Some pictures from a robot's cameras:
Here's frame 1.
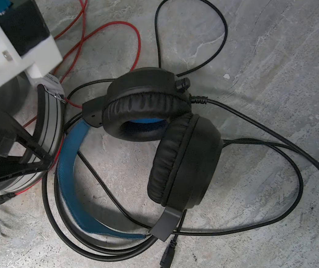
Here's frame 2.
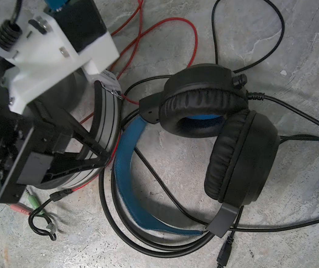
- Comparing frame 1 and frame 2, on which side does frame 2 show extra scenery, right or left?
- Left
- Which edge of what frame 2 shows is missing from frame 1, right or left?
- Left
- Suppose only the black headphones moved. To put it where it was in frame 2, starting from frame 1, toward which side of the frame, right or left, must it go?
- Right
